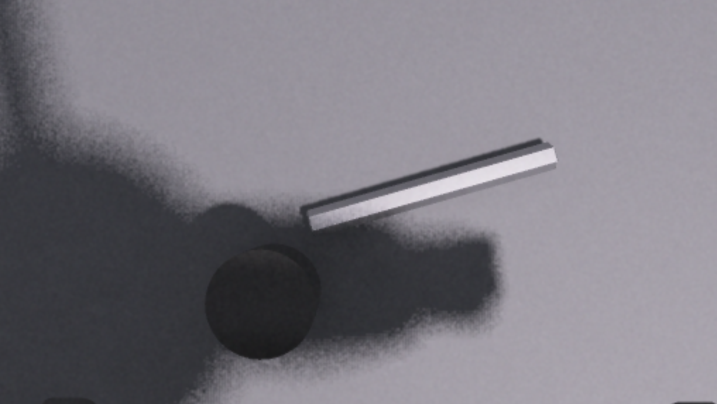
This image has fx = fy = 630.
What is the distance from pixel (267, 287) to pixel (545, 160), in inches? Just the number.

3.1

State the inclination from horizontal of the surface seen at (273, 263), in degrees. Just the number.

0

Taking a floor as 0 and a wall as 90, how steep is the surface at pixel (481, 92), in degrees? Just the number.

0

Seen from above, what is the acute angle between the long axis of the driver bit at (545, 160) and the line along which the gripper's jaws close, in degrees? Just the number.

17

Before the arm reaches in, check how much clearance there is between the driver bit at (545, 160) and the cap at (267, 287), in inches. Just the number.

0.2

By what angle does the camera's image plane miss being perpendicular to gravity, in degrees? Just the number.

1

